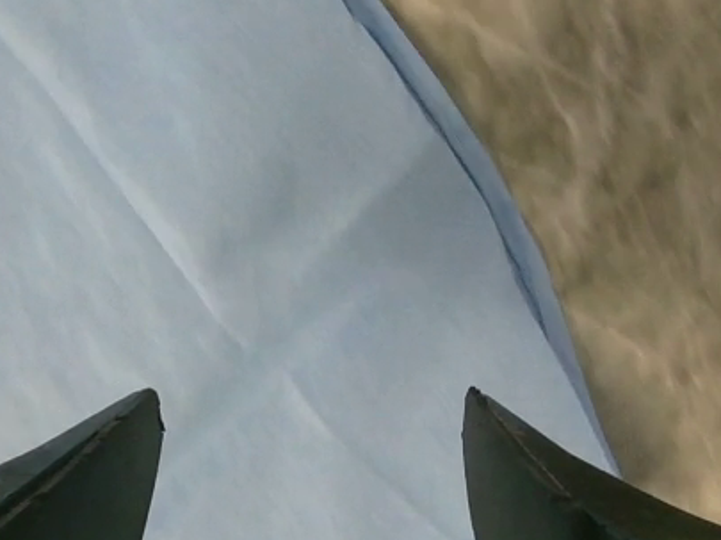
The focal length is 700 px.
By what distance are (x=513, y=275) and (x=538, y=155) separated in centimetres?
3.1

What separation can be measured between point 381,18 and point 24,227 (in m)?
0.12

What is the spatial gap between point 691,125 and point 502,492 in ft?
0.34

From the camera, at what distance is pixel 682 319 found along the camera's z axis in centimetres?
18.0

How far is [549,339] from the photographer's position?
0.616 ft

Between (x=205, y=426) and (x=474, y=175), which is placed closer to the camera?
(x=474, y=175)

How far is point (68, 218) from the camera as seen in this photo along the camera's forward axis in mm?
204

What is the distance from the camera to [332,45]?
0.18 meters

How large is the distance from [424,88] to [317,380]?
87 mm

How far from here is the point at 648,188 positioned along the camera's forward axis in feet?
0.57

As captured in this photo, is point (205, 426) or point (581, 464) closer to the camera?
point (581, 464)

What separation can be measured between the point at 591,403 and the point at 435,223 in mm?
65

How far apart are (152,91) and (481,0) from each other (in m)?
0.09

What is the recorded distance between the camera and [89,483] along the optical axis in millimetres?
104

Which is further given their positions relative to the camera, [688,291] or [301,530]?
[301,530]

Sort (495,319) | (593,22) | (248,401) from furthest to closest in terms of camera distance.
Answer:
(248,401) > (495,319) > (593,22)

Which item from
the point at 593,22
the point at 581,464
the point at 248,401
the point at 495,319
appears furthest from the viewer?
the point at 248,401

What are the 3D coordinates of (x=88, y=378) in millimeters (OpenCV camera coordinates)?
(-88, 35, 219)

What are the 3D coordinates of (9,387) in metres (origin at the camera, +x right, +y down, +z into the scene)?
(-0.117, 0.039, 0.225)

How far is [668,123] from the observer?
168mm

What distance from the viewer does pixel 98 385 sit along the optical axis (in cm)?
21.9

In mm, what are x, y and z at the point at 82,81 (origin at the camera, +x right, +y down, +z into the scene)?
(-76, -51, 192)

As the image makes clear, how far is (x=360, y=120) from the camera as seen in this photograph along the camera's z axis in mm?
181
